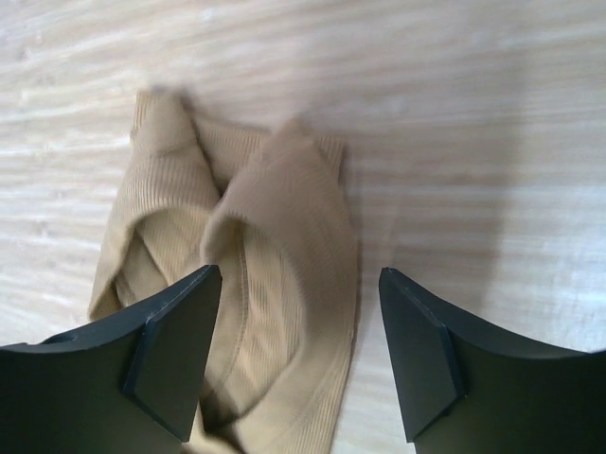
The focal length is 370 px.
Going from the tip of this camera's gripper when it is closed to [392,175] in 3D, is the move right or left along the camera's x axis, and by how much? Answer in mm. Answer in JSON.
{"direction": "right", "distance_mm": 36}

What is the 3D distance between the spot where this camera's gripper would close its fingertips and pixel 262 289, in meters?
0.029

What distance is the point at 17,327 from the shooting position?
302mm

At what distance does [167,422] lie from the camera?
0.304 ft

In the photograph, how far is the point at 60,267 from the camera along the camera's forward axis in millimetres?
254

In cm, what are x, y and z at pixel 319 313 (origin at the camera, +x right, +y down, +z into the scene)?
(0.6, 3.3, 14.1)

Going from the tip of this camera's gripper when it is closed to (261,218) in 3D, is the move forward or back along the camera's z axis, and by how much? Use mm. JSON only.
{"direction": "back", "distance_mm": 24}

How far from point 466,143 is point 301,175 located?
0.059 m

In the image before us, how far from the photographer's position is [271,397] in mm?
180

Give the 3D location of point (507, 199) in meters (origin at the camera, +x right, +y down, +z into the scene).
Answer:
(0.069, -0.009, 0.126)

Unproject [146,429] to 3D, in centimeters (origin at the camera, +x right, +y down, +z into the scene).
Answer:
(-3.5, 4.5, 8.2)

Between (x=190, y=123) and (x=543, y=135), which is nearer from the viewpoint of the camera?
(x=543, y=135)

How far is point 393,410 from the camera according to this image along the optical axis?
6.46 inches

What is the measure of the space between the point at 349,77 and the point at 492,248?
82mm

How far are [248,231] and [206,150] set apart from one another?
43mm

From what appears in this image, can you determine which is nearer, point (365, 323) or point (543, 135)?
point (543, 135)

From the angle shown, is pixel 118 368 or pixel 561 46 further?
pixel 561 46

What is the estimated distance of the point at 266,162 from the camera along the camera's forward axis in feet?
0.459

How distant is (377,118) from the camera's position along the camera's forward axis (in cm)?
13.9

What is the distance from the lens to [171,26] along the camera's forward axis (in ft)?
0.556

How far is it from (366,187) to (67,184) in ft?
0.629

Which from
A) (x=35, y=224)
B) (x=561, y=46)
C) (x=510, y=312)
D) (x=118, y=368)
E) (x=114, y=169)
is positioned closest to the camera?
(x=118, y=368)

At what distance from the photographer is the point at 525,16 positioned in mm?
113

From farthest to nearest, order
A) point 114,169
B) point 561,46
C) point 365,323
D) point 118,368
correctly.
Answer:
point 114,169 > point 365,323 > point 561,46 > point 118,368

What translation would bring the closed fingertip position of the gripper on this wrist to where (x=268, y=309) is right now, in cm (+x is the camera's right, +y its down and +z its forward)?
(-1.4, 2.1, 2.3)

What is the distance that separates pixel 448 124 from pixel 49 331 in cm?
31.0

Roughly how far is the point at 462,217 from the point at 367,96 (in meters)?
0.056
